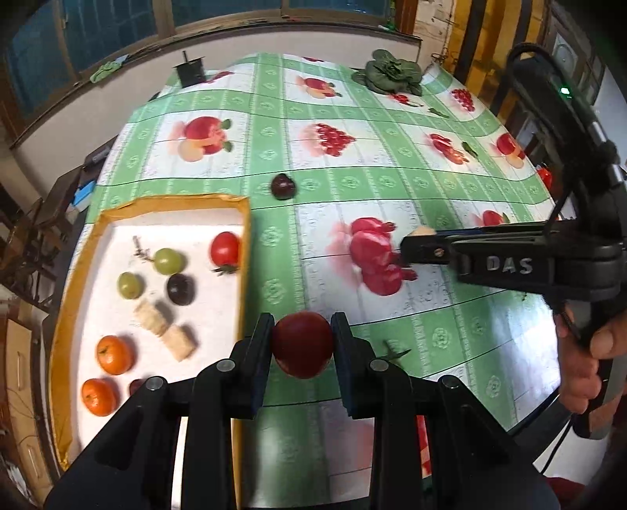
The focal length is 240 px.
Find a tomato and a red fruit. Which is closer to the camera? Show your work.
Tomato: pixel (224, 249), depth ~ 19.7 cm
Red fruit: pixel (303, 344), depth ~ 10.1 cm
Comparison: 10.1 < 19.7
Closer to the camera: red fruit
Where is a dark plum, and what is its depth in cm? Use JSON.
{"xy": [180, 289], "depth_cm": 18.4}
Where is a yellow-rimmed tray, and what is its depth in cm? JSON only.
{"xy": [245, 251], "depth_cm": 18.1}
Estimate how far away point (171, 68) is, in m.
0.81
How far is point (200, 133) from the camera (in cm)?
29.2
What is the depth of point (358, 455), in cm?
13.8
